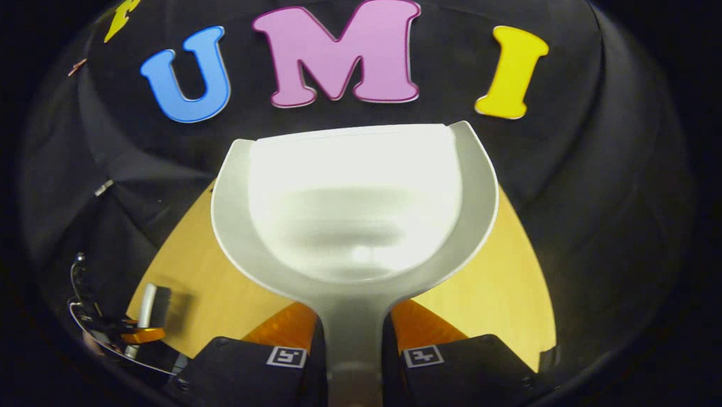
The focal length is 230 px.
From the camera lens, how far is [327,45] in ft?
0.82

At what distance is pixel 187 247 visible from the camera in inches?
19.46

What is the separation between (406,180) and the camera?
0.16 m

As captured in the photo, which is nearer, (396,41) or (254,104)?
(396,41)

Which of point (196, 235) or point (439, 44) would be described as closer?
point (439, 44)

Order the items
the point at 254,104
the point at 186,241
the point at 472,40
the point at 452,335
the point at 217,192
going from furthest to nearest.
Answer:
the point at 186,241 → the point at 254,104 → the point at 472,40 → the point at 217,192 → the point at 452,335

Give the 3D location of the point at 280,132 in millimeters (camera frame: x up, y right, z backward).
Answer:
(160, -160, -408)

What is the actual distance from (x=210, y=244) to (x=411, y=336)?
612 mm

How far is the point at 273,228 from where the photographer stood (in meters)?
0.15

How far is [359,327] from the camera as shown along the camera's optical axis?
9.2 centimetres

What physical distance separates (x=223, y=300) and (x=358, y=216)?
0.45m

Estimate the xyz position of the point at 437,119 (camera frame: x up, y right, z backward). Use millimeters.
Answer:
(168, 138, -361)

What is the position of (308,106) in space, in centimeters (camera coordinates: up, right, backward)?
(19.4, -9.1, -35.5)

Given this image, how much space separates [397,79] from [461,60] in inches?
4.39

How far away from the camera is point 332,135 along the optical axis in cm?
17.3

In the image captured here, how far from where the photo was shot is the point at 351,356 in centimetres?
7.5

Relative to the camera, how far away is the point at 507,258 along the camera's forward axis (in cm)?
41.0

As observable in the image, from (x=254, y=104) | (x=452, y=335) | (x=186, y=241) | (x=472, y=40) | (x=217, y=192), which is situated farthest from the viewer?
(x=186, y=241)

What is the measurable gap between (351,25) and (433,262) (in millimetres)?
337

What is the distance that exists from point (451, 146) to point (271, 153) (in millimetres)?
147

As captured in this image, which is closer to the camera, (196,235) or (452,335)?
(452,335)

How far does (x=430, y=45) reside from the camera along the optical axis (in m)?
0.24

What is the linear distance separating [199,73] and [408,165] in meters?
0.42
